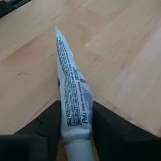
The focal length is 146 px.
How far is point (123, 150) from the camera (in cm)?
6.0
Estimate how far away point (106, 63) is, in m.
0.125
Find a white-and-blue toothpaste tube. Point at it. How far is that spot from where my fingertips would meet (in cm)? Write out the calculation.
Where the fingertips would meet: pixel (78, 106), depth ≈ 10.9 cm
White-and-blue toothpaste tube: pixel (72, 85), depth ≈ 9.5 cm
Forward = object depth - fingertip depth = 9.5 - 10.9 = -1.4 cm
Right of the fingertips ≈ -0.5 cm
Down from the fingertips ≈ -1.6 cm
Distance = √(forward² + right² + down²) = √((-1.4)² + (-0.5)² + (-1.6)²) = 2.2 cm
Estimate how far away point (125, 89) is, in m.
0.113
